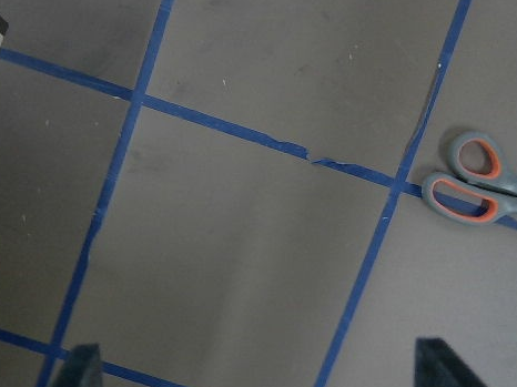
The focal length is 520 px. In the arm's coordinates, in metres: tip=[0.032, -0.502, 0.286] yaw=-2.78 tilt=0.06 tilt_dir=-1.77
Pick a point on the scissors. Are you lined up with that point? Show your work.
Scissors: at (504, 194)
Going straight down, the gripper lands at: (222, 216)
Error right in the picture ~ 0.244 m
Error up in the picture ~ 0.012 m
Picture right, in the arm's axes = (cos(yaw), sin(yaw)) = (cos(-2.78), sin(-2.78)) = (-0.935, -0.354)
Picture up, in the arm's axes = (-sin(yaw), cos(yaw)) = (0.354, -0.935)
Move = error right * picture right + error up * picture up = 0.244 * (-0.935, -0.354) + 0.012 * (0.354, -0.935) = (-0.224, -0.098) m
New position = tip + move = (0.032, -0.502) + (-0.224, -0.098) = (-0.192, -0.600) m
Length of the move = sqrt((-0.224)**2 + (-0.098)**2) = 0.244 m
Lined up (within 0.02 m)? 0.244 >= 0.02, so no
